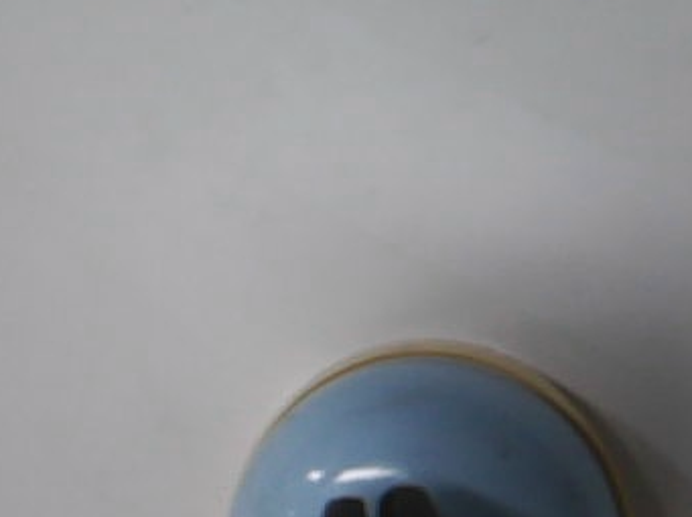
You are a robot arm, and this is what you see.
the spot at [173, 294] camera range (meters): 0.17
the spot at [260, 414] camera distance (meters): 0.17
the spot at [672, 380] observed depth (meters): 0.16
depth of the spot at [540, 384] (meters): 0.16
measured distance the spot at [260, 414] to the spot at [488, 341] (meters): 0.04
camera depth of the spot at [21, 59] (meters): 0.17
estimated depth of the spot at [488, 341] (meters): 0.17
